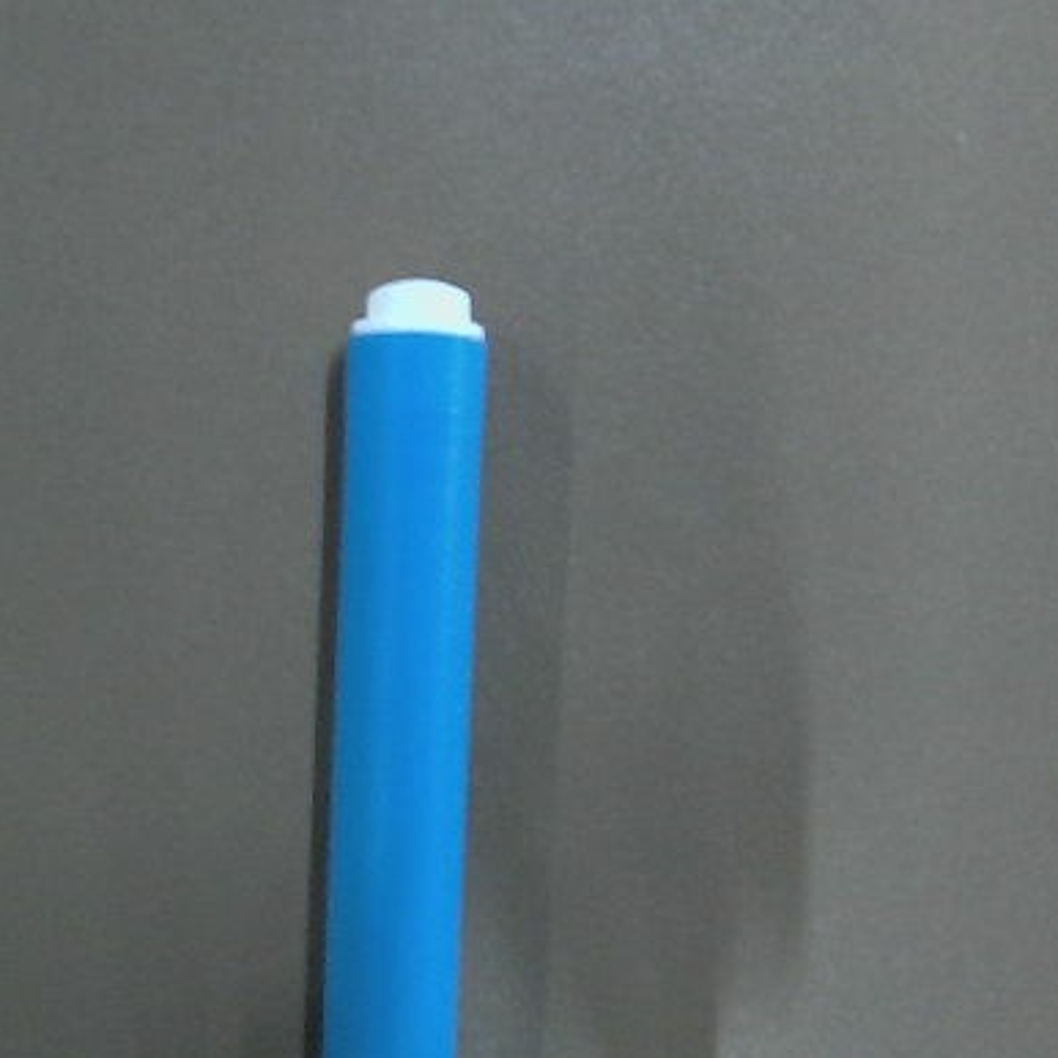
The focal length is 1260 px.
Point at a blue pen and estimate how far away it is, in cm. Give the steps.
Location: (417, 354)
Edges: (336, 706), (470, 711)
Apparent size = √((470 - 336)² + (711 - 706)²) = 134 px
Actual size ≈ 1.5 cm
Depth = focal length × actual size / apparent size = 1260 × 1.5 / 134 = 14.1 cm
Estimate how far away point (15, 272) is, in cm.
14.9
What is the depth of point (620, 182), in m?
0.151
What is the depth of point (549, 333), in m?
0.151
